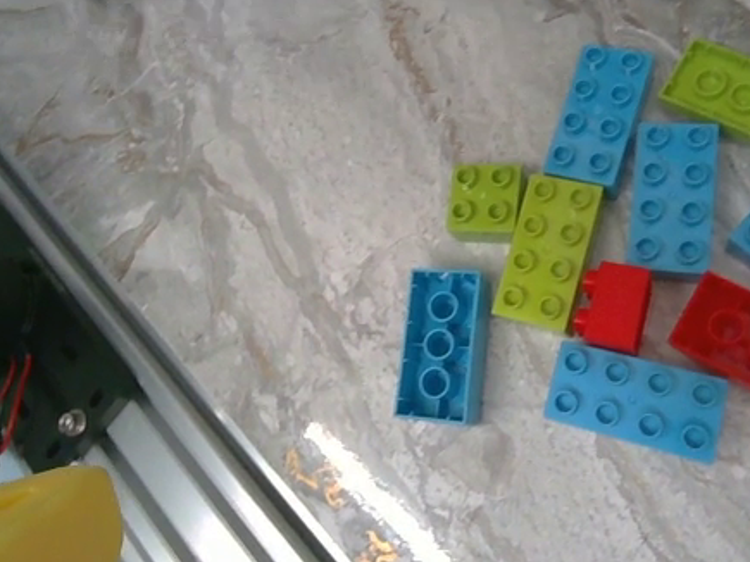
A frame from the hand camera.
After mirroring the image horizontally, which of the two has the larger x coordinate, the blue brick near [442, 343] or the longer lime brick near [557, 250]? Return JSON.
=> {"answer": "the blue brick"}
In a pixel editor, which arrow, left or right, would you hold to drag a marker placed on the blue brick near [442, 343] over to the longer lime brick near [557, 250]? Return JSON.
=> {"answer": "right"}
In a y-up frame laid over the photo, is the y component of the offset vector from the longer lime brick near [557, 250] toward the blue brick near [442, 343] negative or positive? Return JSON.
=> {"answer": "negative"}
